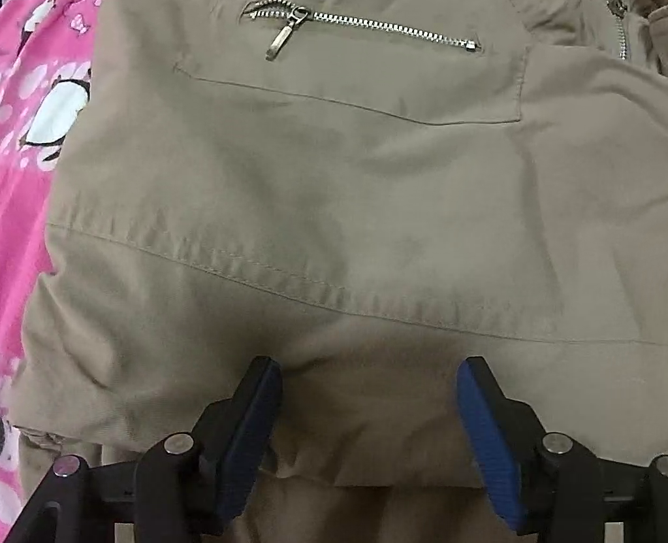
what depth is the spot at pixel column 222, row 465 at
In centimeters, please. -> 7.3 centimeters
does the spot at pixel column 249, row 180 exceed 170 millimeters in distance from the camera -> no
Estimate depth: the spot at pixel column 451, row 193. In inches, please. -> 5.1 inches
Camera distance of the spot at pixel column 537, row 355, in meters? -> 0.116 meters
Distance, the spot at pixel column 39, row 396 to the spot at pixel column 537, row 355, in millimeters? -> 160 millimeters
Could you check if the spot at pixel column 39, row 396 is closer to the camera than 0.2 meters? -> yes
